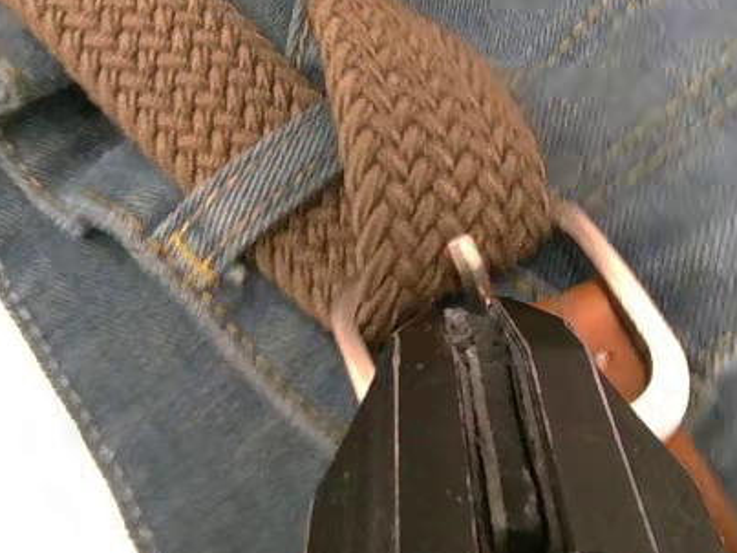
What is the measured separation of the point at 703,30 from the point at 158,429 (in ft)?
0.398

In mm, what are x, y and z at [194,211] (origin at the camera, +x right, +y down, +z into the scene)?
(-27, -10, 113)

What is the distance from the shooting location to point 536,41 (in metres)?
0.140

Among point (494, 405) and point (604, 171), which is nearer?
point (494, 405)

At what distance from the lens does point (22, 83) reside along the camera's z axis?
12.7cm

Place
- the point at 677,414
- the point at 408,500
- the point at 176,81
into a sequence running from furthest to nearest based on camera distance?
the point at 176,81 → the point at 677,414 → the point at 408,500

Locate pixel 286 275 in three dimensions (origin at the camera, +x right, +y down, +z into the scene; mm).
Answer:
(-13, 0, 112)

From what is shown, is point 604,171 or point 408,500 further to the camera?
point 604,171

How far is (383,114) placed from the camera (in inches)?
3.70

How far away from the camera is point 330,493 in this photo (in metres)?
0.064

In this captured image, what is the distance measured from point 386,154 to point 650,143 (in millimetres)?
54

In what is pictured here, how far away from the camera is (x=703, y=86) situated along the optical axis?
4.84 inches

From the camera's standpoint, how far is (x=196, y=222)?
0.372ft

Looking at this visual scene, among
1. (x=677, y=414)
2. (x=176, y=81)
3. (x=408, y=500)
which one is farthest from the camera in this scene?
(x=176, y=81)

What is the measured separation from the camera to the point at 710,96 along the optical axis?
0.399ft

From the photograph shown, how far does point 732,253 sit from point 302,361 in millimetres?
69

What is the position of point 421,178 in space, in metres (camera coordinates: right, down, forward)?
(0.007, -0.013, 0.092)

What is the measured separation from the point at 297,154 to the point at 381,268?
0.096ft

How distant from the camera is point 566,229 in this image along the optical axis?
4.02 inches

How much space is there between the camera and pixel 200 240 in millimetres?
113

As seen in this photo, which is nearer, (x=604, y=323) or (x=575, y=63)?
(x=604, y=323)

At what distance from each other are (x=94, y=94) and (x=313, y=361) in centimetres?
5.5

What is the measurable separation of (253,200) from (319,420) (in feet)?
0.114
